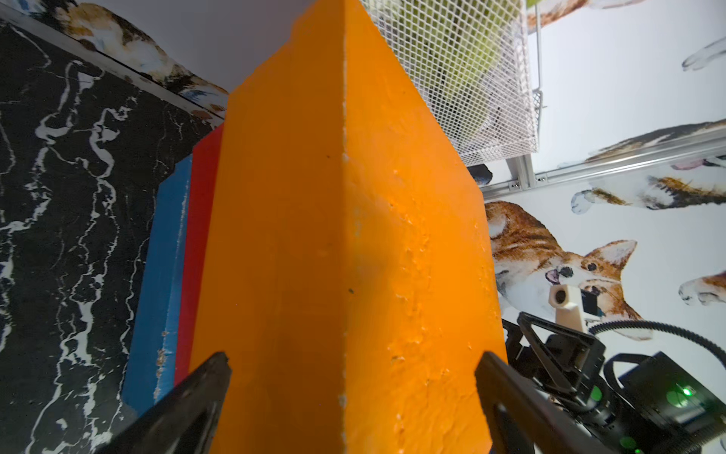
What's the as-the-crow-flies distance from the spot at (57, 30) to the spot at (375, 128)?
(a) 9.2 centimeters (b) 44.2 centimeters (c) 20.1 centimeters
b
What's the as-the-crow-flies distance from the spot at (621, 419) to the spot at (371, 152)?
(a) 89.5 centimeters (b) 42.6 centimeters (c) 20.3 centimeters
b
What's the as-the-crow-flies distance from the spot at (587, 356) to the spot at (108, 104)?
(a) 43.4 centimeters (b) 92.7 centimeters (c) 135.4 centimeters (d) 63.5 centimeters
d
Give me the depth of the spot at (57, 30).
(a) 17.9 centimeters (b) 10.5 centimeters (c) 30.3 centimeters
c
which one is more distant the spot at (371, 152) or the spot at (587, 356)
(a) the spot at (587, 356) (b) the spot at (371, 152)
a
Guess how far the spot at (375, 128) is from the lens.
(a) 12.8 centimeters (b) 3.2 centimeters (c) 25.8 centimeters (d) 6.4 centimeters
a
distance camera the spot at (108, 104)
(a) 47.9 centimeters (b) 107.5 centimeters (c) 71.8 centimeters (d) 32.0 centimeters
d
